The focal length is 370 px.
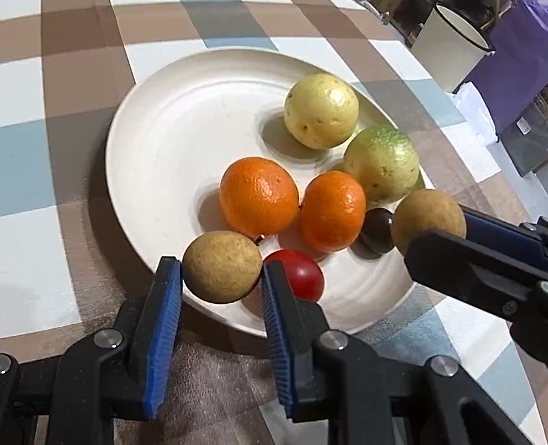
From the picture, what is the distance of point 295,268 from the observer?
16.7 centimetres

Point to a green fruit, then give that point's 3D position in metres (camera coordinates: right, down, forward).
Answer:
(382,164), at (0.062, -0.031, 0.202)

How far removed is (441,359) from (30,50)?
0.984 feet

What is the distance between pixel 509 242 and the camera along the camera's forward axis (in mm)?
125

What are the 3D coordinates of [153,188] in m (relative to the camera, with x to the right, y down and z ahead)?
(-0.063, -0.017, 0.186)

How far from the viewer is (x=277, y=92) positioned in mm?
252

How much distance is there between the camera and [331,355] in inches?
3.15

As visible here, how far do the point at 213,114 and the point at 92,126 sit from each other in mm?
77

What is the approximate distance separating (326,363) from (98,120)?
195 millimetres

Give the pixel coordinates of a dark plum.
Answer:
(377,231)

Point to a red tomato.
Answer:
(295,275)

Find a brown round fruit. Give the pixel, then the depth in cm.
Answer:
(223, 267), 11.3 cm

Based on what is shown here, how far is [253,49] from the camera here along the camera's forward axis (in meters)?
0.238

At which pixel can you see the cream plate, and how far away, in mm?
[166, 140], 202 mm

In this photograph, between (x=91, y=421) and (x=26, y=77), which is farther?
(x=26, y=77)

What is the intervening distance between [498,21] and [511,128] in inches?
16.04

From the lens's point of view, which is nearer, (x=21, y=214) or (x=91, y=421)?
(x=91, y=421)

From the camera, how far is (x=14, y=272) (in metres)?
0.147

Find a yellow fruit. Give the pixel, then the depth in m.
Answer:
[320,111], 0.207 m

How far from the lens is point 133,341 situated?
0.080 m

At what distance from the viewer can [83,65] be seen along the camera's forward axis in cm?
21.8

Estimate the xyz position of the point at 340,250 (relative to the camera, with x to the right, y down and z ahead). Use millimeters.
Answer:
(36, 15, 197)

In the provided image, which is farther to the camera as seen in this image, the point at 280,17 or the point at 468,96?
the point at 468,96
